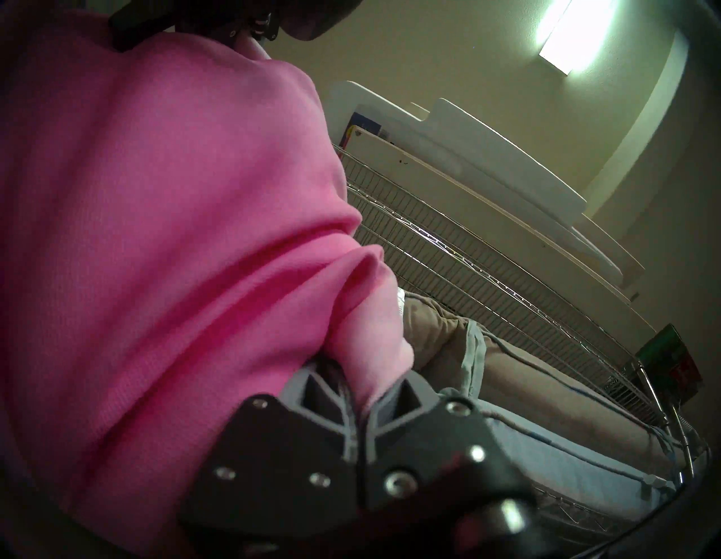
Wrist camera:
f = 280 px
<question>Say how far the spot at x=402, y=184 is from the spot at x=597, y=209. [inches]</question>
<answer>About 51.5 in, straight-line.</answer>
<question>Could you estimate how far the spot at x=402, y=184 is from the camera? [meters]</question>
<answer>Depth: 0.723 m.</answer>
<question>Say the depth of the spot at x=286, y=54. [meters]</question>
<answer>It's about 1.805 m away.</answer>
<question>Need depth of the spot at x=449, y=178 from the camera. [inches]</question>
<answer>Close to 27.4 in.</answer>
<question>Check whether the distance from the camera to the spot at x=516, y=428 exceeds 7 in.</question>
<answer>Yes.</answer>
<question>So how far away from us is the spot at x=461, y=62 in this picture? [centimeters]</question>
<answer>About 146.2 cm from the camera.</answer>
